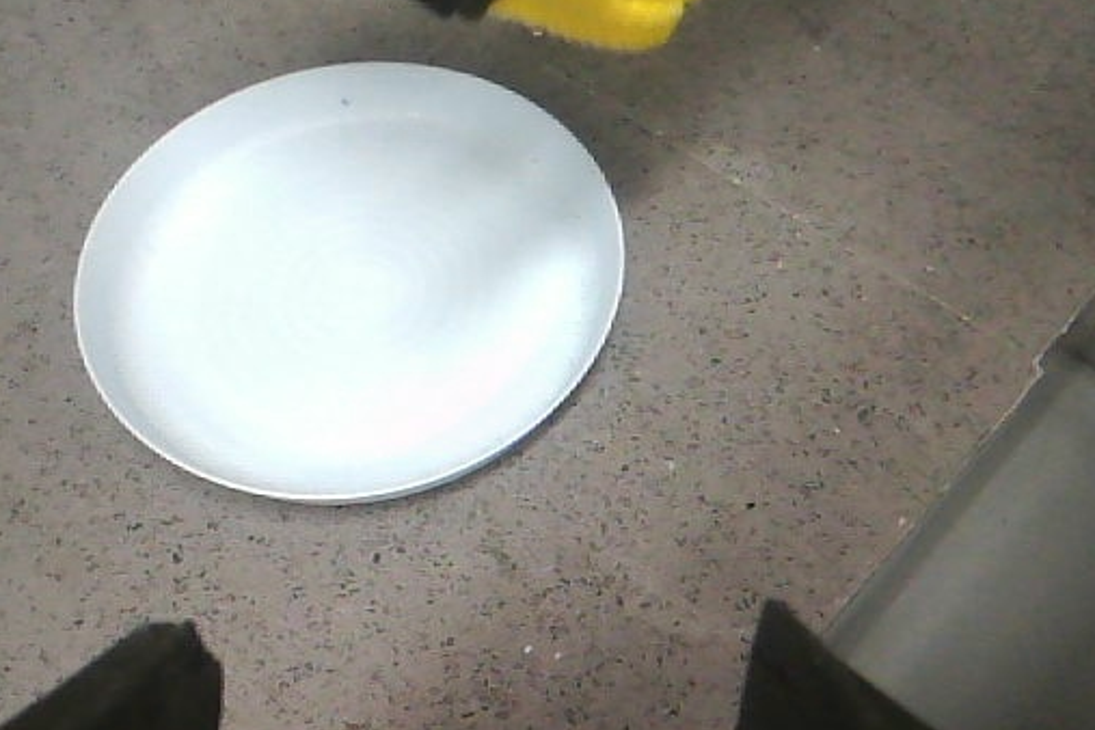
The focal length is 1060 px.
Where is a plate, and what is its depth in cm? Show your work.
Pixel: (350, 281)
Opposite edges: (76, 282), (620, 282)
Span in the image = 620 - 76 = 544 px
Real span ≈ 18.2 cm
Distance = focal length × real span / span in the image = 1060 × 18.2 / 544 = 35.5 cm
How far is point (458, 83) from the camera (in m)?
0.393
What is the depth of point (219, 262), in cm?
37.9
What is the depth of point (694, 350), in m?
0.353
